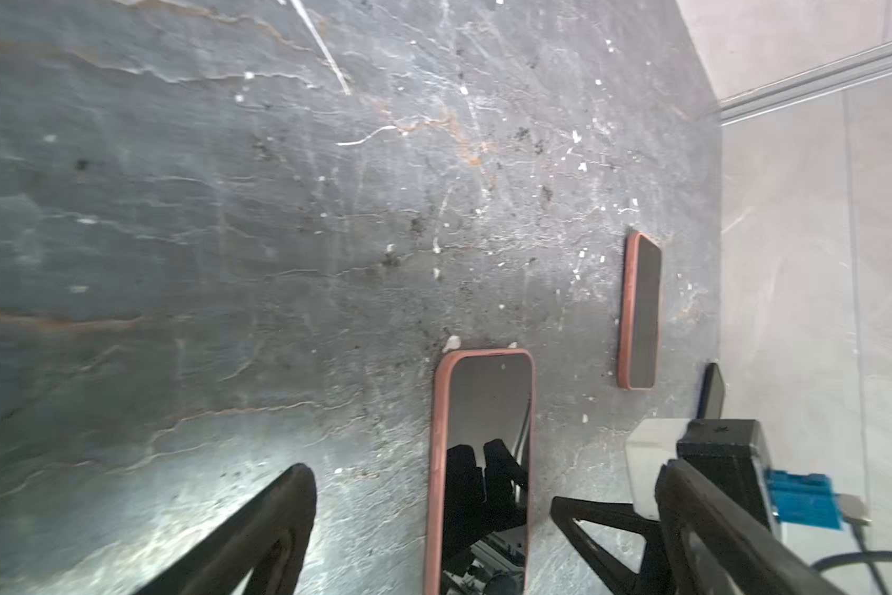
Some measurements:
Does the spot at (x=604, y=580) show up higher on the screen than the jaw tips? no
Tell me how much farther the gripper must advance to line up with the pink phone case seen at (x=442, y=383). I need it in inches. 3.5 inches
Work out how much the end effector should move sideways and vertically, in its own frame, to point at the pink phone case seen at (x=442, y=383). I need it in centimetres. left 2.3 centimetres / down 4.1 centimetres
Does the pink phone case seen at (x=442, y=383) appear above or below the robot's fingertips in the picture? above
